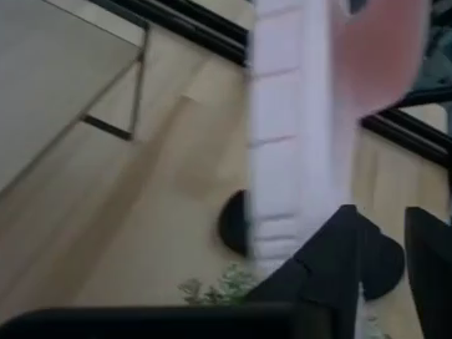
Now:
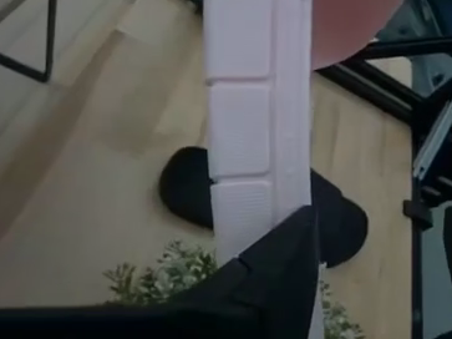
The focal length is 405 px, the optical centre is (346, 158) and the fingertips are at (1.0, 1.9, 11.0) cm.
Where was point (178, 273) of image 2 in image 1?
[235, 286]
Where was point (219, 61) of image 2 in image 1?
[263, 117]
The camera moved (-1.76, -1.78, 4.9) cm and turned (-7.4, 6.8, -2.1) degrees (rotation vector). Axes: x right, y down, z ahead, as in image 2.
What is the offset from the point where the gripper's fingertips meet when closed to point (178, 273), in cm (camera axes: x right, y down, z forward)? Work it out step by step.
Same point in image 1: (235, 286)
Lens distortion: small
Without the rotation = (235, 286) rotated by (7.4, -6.8, 2.1) degrees = (182, 229)
Disparity in y = 229 − 273 = -44 px
Pixels from centre = 229 − 158 = 71 px
Depth = (focal length × move down − pixels from centre × move ahead) / disparity = (405 × (-1.78) − 71 × 4.9) / (-44) = (-720.9 − 347.9) / (-44) = -1068.8 / (-44) = 24.3 cm
Right of the camera = (x − centre x) × depth / focal length = (178 − 346) × 24.3 / 405 = -10.1 cm
Down from the camera = (y − centre y) × depth / focal length = (273 − 158) × 24.3 / 405 = 6.9 cm
Offset = (right, down, depth) − fingertips = (-10.1, 6.9, 24.3) − (1.0, 1.9, 11.0) = (-11.1, 5.0, 13.3) cm
Between the fingers? no
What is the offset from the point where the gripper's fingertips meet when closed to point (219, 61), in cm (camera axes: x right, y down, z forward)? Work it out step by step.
Same point in image 1: (263, 117)
Lens distortion: small
Without the rotation = (263, 117) rotated by (7.4, -6.8, 2.1) degrees = (211, 57)
Disparity in x = 211 − 219 = -8 px, too small to triangulate
Depth by eye ≈ 10.2 cm
Right of the camera = (x − centre x) × depth / focal length = (219 − 346) × 10.2 / 405 = -3.2 cm
Down from the camera = (y − centre y) × depth / focal length = (61 − 158) × 10.2 / 405 = -2.4 cm
Offset = (right, down, depth) − fingertips = (-3.2, -2.4, 10.2) − (1.0, 1.9, 11.0) = (-4.2, -4.3, -0.8) cm
Between the fingers? no
